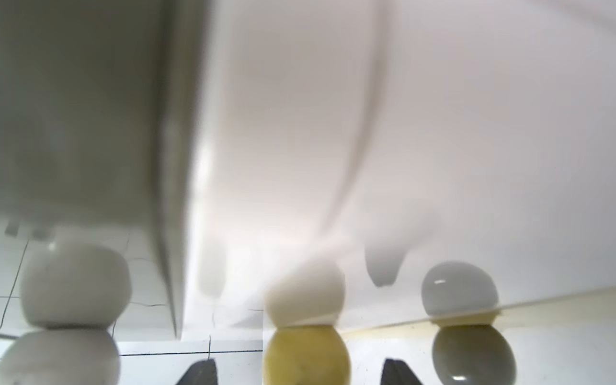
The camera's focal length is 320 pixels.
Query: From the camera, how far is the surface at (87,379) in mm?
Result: 80
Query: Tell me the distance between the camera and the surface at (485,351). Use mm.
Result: 117
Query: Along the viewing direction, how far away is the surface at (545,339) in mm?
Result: 136
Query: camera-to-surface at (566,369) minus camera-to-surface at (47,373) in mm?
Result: 53
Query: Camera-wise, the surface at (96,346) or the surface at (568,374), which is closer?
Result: surface at (96,346)
